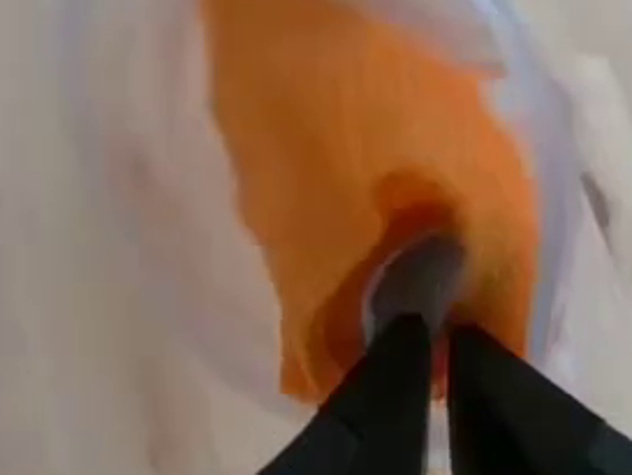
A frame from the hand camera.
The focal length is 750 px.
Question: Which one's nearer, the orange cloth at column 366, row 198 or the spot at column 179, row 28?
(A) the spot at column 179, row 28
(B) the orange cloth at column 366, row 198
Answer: (B)

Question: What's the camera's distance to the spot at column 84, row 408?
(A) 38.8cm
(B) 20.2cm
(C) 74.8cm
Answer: (B)

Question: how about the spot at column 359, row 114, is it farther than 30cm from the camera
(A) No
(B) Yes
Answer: (A)

